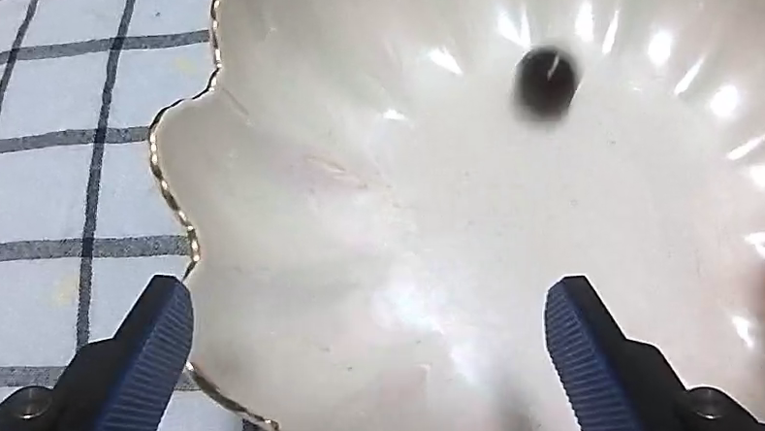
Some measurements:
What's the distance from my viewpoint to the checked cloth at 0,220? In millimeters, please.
The camera is 216 mm from the checked cloth at 0,220.
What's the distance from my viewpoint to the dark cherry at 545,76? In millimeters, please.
The camera is 249 mm from the dark cherry at 545,76.
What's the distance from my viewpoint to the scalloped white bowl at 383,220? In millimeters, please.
The camera is 220 mm from the scalloped white bowl at 383,220.
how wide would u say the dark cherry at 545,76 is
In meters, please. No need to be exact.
It's about 0.03 m across.
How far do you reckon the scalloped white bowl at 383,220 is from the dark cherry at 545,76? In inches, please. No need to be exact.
Best guess: 4 in.
